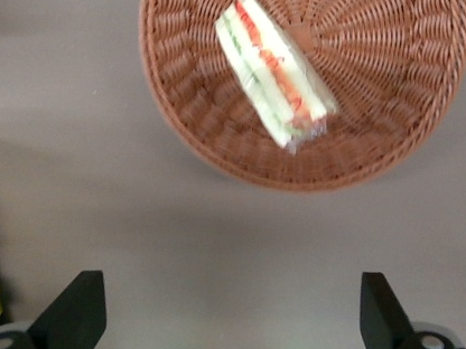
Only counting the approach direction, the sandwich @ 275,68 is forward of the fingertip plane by 8.3 in.
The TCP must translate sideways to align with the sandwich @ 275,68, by 0.7 in to the right.
